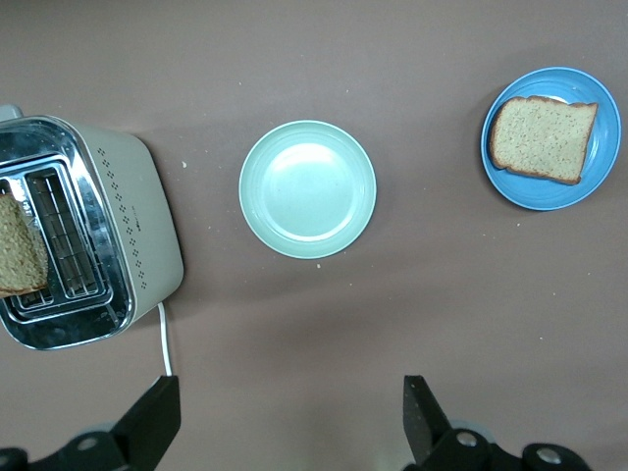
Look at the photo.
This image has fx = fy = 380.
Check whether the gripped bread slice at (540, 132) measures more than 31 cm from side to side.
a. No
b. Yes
a

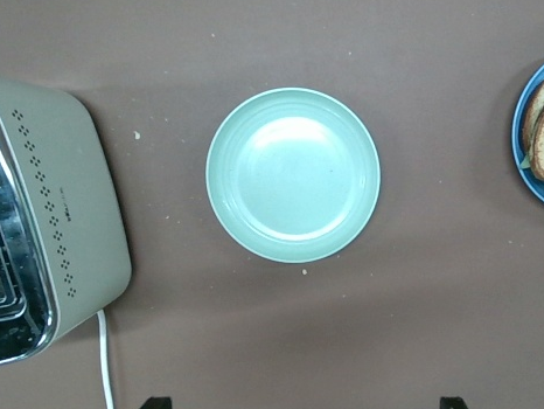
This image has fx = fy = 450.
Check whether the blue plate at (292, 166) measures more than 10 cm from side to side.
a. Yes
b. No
a

